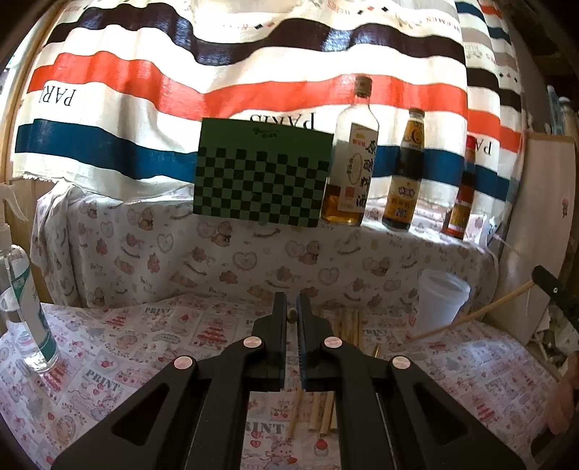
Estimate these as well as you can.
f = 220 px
Q1. From where the camera sits, does pixel 250,414 lie nearer than pixel 380,188? Answer in JSON.
A1. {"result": true}

Q2. How far away does pixel 343,370 sit from the point where this was shot? In millimeters, please. Answer in JSON.
A2. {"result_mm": 63}

Q3. What's the range from the camera to pixel 172,386? In millimeters, please. Answer in JSON.
A3. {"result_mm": 52}

Q4. Checking: how far is pixel 476,270 from my camera right now? In millimeters, please. Answer in JSON.
A4. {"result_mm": 382}

Q5. Determine the distance from pixel 269,137 to pixel 250,414. In millimeters, please. Answer in JSON.
A5. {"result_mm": 310}

Q6. Which one is closer to the lens, pixel 348,192 or pixel 269,137, in this image? Answer in JSON.
A6. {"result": "pixel 269,137"}

Q7. Quick check: how far is pixel 343,370 from pixel 172,386? In millimeters, please. Answer in JSON.
A7. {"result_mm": 56}

